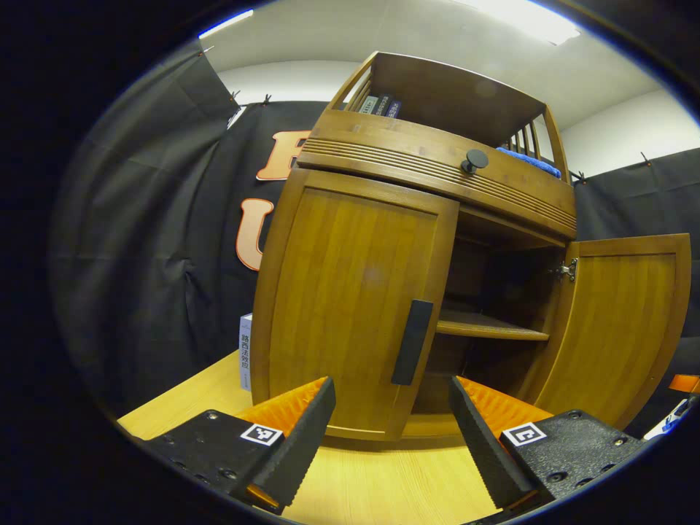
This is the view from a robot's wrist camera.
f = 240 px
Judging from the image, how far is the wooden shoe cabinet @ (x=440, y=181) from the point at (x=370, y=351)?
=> about 28.8 cm
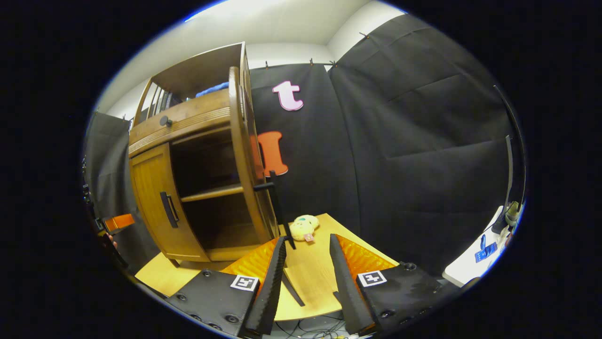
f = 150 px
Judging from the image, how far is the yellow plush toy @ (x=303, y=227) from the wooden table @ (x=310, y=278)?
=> about 32.5 cm
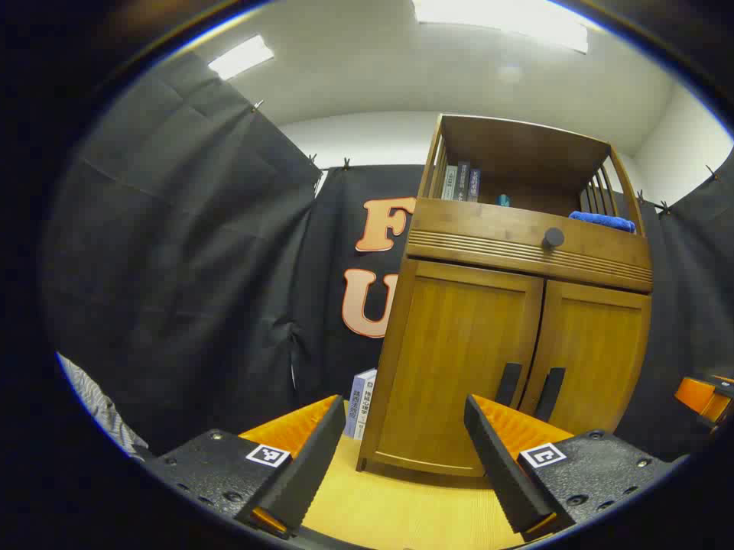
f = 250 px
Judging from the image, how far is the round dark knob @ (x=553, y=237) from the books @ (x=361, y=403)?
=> about 64.8 cm
